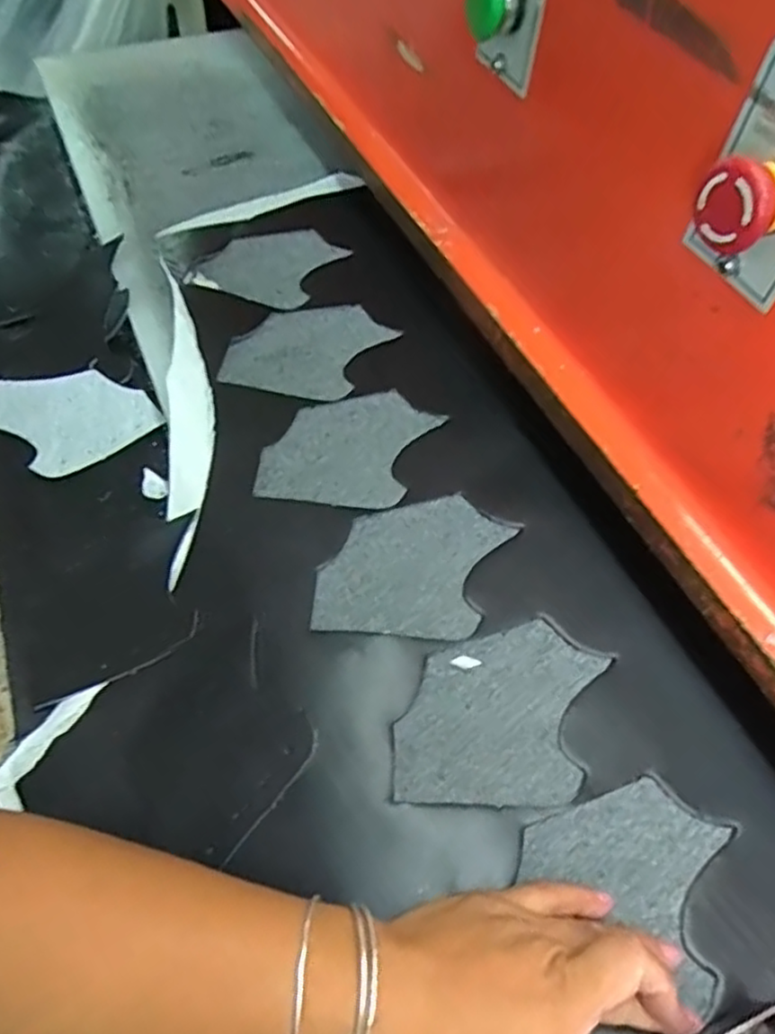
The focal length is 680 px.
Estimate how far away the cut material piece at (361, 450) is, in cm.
51.1
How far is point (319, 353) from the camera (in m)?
0.559
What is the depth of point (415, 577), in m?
0.456
